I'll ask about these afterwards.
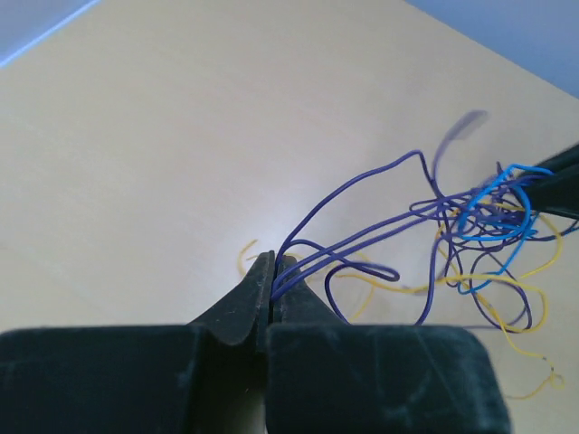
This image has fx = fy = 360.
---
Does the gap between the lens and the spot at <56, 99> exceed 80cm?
No.
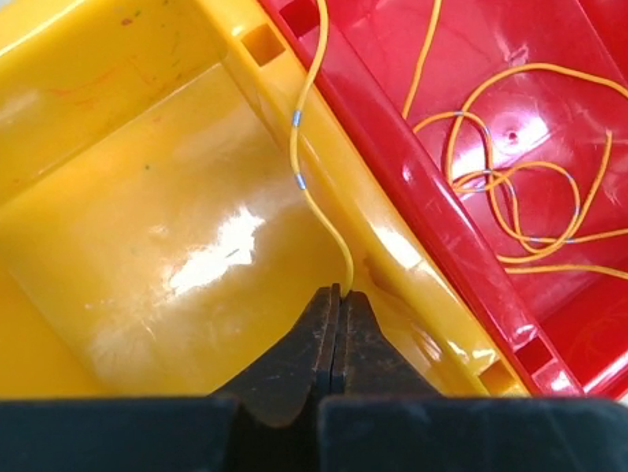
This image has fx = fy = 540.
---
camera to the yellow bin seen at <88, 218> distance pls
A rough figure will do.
The yellow bin seen at <88, 218> is at a depth of 19cm.
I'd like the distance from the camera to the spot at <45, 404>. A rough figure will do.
The z-distance from the camera to the spot at <45, 404> is 4cm.
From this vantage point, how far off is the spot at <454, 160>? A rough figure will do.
From where the picture was taken, the spot at <454, 160> is about 19cm away.
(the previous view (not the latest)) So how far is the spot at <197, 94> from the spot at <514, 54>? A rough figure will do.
The actual distance between the spot at <197, 94> and the spot at <514, 54> is close to 50cm.
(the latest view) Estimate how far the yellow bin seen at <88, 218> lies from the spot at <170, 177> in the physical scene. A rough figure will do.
The straight-line distance between the spot at <170, 177> and the yellow bin seen at <88, 218> is 3cm.
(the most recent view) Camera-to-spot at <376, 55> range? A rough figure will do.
The spot at <376, 55> is at a depth of 19cm.
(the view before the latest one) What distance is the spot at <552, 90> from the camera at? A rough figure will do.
From where the picture was taken, the spot at <552, 90> is about 52cm away.
